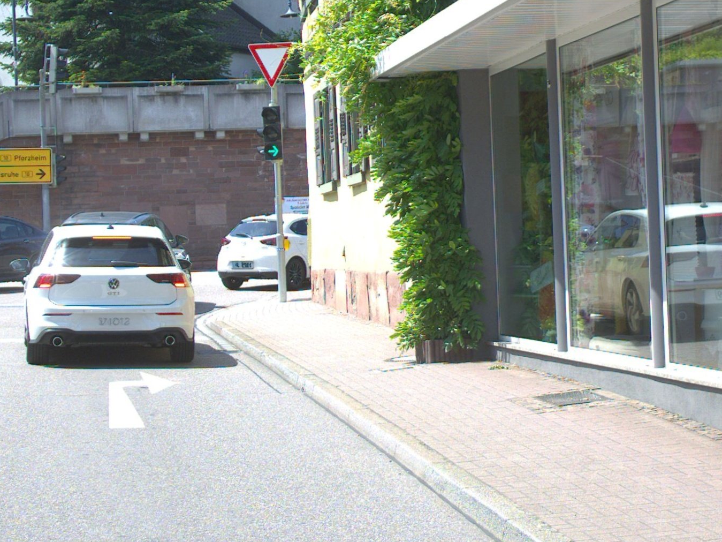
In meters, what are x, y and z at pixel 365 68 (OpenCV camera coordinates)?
(0.04, -1.81, 16.47)

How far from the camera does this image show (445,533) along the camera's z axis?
897cm

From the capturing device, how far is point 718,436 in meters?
10.8

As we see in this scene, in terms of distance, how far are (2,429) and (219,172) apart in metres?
40.9

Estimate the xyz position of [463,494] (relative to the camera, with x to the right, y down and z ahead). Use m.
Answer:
(0.54, 1.17, 9.75)

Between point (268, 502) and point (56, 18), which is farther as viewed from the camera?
point (56, 18)

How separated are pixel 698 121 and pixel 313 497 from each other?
4.36 metres

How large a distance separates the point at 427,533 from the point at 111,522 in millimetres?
1587

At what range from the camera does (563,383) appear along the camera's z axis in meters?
13.7

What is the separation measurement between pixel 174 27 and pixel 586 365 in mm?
45903

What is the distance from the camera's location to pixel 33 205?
5289 centimetres

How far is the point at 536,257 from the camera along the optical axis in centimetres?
1637

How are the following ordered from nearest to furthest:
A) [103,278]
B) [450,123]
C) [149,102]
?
1. [450,123]
2. [103,278]
3. [149,102]

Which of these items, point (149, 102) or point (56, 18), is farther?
point (56, 18)

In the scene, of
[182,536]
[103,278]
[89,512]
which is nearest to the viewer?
[182,536]

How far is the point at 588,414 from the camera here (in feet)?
39.6

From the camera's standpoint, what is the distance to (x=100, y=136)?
5320 cm

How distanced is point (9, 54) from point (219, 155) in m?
17.8

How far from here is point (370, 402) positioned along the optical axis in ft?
45.9

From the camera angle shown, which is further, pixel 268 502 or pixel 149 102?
pixel 149 102

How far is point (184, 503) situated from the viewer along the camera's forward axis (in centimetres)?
978

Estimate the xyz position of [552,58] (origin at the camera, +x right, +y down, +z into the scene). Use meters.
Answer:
(1.54, -1.70, 14.73)

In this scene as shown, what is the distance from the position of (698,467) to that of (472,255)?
21.7 ft
